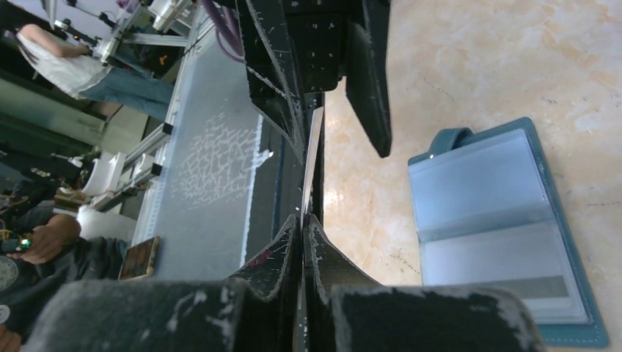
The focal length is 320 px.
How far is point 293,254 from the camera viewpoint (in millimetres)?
98

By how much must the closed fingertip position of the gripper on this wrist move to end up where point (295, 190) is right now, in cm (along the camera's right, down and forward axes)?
(-1.6, -0.5, 26.2)

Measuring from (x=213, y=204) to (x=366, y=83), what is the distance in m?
0.431

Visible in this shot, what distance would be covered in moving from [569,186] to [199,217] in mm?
513

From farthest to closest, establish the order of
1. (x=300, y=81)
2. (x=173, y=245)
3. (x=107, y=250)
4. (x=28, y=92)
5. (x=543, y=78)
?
(x=28, y=92)
(x=107, y=250)
(x=173, y=245)
(x=543, y=78)
(x=300, y=81)

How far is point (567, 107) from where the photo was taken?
0.231 metres

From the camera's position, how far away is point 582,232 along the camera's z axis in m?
0.202

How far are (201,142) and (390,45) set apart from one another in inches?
17.47

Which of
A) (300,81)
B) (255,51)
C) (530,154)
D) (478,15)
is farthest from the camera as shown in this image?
(478,15)

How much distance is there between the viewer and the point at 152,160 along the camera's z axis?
83.7 centimetres

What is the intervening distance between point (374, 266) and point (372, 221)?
0.044 meters

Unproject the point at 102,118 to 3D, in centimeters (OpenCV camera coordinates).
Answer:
(-332.5, -95.2, 499.7)

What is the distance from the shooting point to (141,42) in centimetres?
279.1

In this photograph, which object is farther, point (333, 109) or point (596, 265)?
point (333, 109)

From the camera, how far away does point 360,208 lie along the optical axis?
0.333 metres

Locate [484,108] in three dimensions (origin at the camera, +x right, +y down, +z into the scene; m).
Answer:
(0.151, -0.060, 0.274)

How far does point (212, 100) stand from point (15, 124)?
16.998ft

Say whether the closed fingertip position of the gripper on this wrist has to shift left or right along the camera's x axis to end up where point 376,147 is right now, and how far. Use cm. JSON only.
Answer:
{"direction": "right", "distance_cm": 3.7}

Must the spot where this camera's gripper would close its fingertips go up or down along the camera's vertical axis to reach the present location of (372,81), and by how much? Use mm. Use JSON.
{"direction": "up", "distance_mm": 69}

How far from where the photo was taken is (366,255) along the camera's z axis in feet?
1.013

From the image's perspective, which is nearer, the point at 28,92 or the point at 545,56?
the point at 545,56

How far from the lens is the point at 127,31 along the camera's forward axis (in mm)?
2803

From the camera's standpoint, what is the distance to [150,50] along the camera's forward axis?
9.709ft

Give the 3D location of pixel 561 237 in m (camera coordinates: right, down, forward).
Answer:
(0.160, 0.038, 0.201)

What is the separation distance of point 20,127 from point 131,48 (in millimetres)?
2696

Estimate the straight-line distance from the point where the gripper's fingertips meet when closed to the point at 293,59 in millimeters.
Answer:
79

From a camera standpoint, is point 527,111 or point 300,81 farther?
point 527,111
